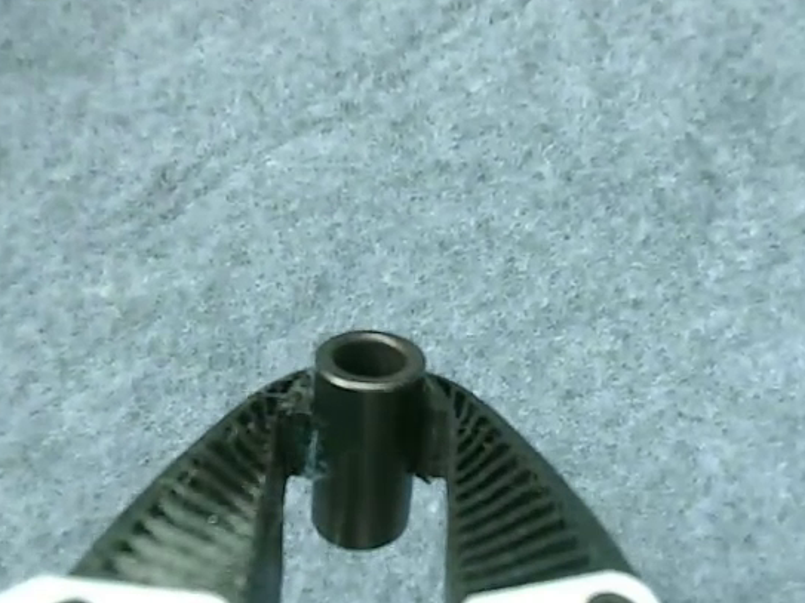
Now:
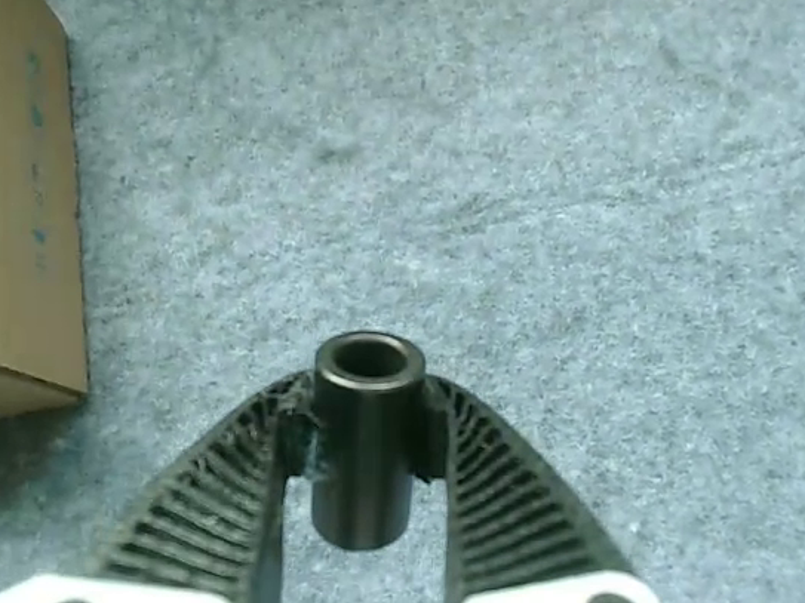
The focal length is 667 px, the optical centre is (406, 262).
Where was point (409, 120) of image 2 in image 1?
[52, 93]
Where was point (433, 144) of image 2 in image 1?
[91, 116]
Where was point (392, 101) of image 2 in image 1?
[21, 73]
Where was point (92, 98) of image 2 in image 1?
out of view
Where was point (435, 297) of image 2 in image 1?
[151, 313]
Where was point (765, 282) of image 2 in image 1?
[521, 173]
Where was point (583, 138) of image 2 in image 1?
[271, 51]
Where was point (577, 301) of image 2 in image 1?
[315, 266]
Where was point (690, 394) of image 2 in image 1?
[464, 334]
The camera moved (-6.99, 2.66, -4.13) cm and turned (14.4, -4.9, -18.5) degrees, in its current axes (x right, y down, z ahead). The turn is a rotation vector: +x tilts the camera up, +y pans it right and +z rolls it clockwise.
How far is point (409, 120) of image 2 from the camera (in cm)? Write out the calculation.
Same point in image 1: (52, 93)
Lens distortion: small
With the camera's turn undone = (52, 93) rotated by (-14.4, 4.9, 18.5) degrees = (175, 179)
Parallax in x = 175 − 409 = -234 px
Pixels from centre = 175 − 406 = -231 px
Depth = (focal length × move right − pixels from centre × move ahead) ÷ parallax = (667 × (-6.99) − (-231) × (-4.13)) ÷ (-234) = (-4662.33 − 954.03) ÷ (-234) = -5616.36 ÷ (-234) = 24.0 cm
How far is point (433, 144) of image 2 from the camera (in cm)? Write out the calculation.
Same point in image 1: (91, 116)
Lens distortion: small
With the camera's turn undone = (91, 116) rotated by (-14.4, 4.9, 18.5) degrees = (200, 208)
Parallax in x = 200 − 433 = -233 px
Pixels from centre = 200 − 406 = -206 px
Depth = (focal length × move right − pixels from centre × move ahead) ÷ parallax = (667 × (-6.99) − (-206) × (-4.13)) ÷ (-233) = (-4662.33 − 850.78) ÷ (-233) = -5513.11 ÷ (-233) = 23.7 cm
